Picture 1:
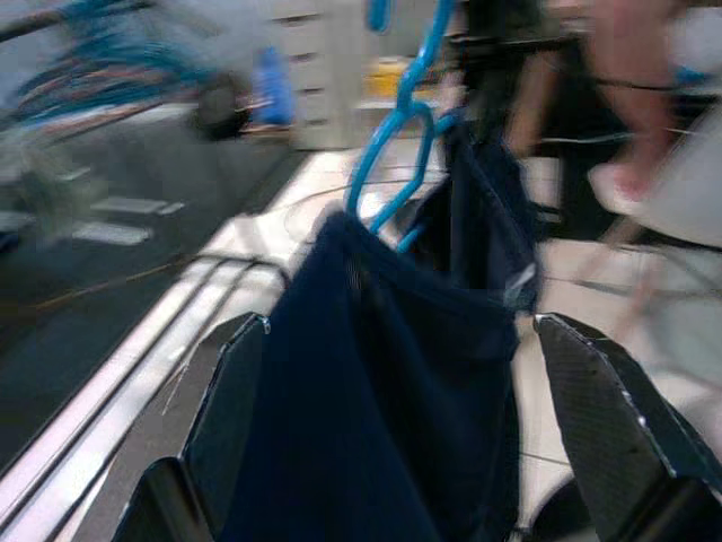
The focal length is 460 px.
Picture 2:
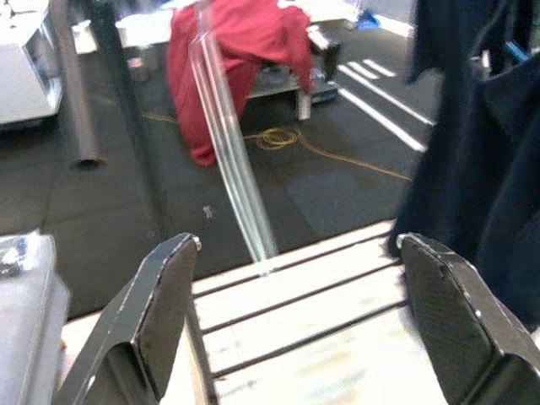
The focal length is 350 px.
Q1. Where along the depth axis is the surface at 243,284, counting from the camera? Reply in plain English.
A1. 92.4 centimetres.

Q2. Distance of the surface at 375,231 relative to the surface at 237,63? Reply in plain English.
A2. I'd say 72.8 centimetres.

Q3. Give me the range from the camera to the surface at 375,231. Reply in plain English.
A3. 107.9 centimetres or so.

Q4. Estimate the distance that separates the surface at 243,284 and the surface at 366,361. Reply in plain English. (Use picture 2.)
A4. 35.7 centimetres or so.

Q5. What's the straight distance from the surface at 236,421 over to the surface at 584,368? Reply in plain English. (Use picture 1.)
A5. roughly 6.6 centimetres

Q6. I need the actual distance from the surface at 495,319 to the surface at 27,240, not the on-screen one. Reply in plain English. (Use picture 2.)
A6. It comes to 79.8 centimetres.

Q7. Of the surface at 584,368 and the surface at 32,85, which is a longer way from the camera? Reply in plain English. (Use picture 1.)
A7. My answer is the surface at 32,85.

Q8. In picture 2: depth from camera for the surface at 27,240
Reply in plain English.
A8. About 66.7 centimetres.

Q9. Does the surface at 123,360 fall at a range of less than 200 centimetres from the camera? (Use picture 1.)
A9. yes

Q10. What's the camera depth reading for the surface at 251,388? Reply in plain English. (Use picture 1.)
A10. Roughly 9.4 centimetres.

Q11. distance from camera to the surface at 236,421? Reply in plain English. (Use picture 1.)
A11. That's 8.4 centimetres.

